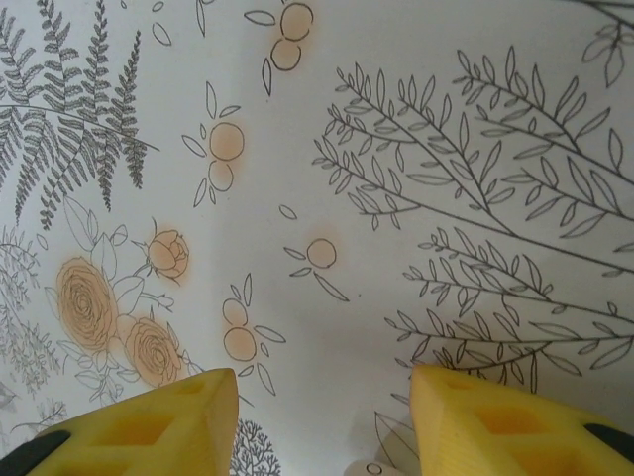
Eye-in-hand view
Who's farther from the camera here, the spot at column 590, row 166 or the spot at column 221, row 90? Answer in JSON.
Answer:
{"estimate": "spot at column 221, row 90"}
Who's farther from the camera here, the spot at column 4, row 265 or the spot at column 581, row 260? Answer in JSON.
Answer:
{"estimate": "spot at column 4, row 265"}
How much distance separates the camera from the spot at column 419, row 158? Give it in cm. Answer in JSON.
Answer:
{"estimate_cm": 8.7}
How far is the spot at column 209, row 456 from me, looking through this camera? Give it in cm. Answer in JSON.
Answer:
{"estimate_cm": 7.2}
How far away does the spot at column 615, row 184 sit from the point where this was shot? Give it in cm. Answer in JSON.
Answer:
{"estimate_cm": 7.1}
